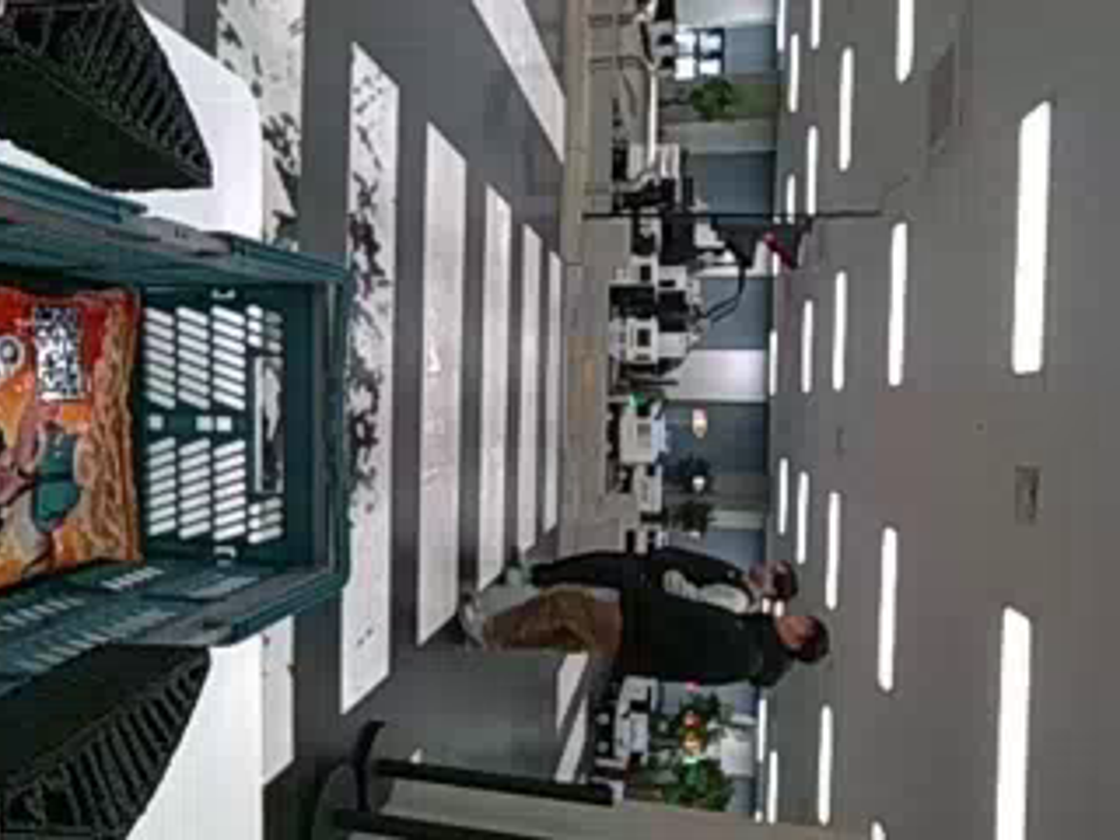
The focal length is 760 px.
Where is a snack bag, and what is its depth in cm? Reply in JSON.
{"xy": [8, 369], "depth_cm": 37.0}
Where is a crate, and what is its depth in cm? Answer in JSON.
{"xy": [243, 341], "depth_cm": 48.7}
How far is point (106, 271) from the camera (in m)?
0.430
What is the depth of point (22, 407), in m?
0.375
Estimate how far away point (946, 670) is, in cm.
466.3
